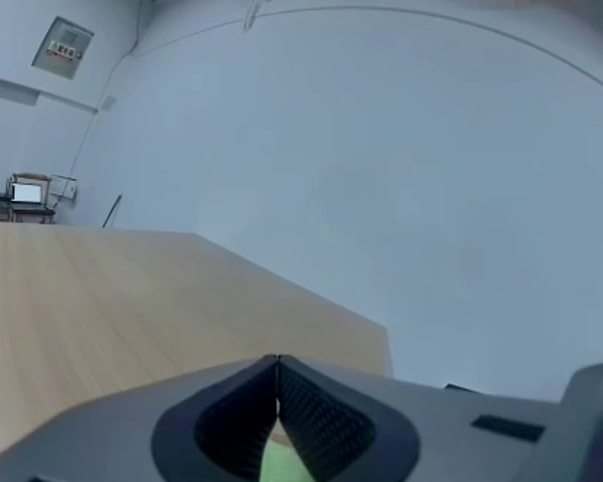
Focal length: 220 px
Question: Distance of the point at (168, 114) from camera < 700 mm?
Answer: No.

Question: Checking: how far is the point at (117, 109) from my camera right now (mm)? Just the number.
Answer: 1584

Question: Find the distance between the point at (343, 241) and the camera. In mm, please. Just the number.
Answer: 857

Question: At what distance from the camera does the point at (88, 178) appear (mm)? Just the number.
Answer: 1723

Question: The point at (219, 188) — depth (mm)? Just the number.
Answer: 1080

